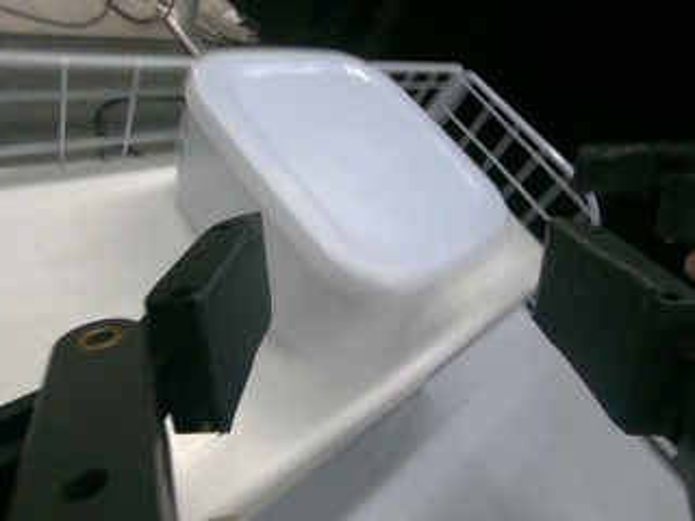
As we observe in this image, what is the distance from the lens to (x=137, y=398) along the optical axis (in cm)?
6.0

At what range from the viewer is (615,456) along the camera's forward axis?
0.53 meters

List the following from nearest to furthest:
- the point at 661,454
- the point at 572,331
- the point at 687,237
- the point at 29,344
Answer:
the point at 572,331 → the point at 687,237 → the point at 29,344 → the point at 661,454

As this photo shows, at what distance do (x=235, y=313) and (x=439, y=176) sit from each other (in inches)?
13.22

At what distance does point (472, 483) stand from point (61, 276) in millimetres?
387

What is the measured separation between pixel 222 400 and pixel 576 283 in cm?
7.4

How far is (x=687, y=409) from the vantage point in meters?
0.07

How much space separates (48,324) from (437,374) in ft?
1.13

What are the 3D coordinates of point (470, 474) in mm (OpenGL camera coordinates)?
(115, -200, -434)

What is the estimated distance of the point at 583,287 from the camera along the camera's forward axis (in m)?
0.09

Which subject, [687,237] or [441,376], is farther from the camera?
[441,376]

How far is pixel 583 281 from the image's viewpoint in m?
0.09

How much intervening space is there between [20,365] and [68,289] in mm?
63

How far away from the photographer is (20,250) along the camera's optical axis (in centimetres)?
36.1

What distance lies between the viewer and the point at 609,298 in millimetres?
86

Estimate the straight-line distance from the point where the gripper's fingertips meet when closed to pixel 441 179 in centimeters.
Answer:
30.8

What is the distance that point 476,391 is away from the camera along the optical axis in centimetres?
49.9

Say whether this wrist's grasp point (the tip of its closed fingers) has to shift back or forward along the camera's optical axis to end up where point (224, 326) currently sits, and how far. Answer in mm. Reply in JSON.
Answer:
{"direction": "back", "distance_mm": 24}

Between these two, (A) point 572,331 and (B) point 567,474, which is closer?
(A) point 572,331

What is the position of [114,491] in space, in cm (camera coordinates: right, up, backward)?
(-2.3, -2.3, -4.8)

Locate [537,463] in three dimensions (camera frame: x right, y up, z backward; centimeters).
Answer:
(19.8, -21.1, -47.6)

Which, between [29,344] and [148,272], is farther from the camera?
[148,272]

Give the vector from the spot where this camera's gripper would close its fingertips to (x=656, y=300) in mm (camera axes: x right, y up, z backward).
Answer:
(40, -11, 33)

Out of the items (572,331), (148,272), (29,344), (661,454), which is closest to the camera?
(572,331)

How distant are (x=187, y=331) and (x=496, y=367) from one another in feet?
1.69

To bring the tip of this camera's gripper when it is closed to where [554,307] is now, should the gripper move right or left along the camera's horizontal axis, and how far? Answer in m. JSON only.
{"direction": "right", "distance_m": 0.037}

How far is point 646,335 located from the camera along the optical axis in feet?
0.25
